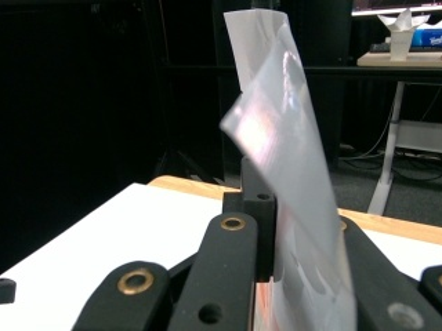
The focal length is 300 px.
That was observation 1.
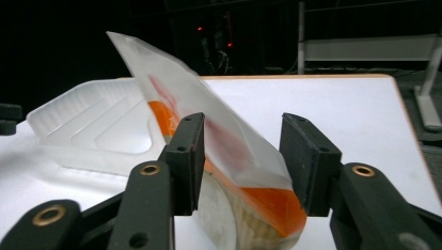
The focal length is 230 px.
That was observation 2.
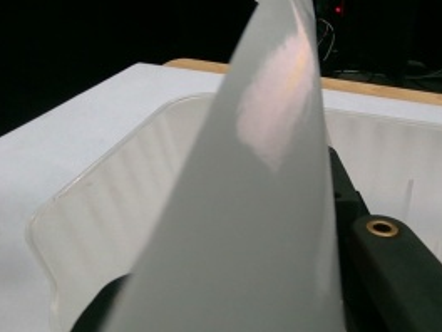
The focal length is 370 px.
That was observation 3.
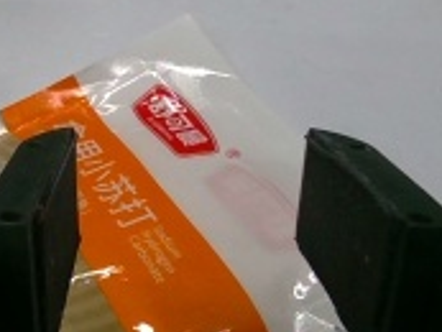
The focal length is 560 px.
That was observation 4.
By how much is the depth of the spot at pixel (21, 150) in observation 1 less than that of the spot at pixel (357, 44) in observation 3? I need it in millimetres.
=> 756
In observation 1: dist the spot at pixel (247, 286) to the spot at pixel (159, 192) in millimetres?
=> 550
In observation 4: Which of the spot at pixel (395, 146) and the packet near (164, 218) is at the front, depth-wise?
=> packet near (164, 218)
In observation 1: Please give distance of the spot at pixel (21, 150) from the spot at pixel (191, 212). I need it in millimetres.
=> 778
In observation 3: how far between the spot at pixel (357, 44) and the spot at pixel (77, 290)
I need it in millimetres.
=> 1882
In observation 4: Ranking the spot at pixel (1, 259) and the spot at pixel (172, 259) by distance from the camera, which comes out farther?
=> spot at pixel (172, 259)
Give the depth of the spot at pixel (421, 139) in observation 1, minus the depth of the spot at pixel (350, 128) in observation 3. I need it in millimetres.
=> 1257
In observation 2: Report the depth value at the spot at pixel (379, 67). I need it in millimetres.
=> 1622
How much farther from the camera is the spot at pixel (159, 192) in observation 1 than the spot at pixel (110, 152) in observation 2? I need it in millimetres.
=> 298
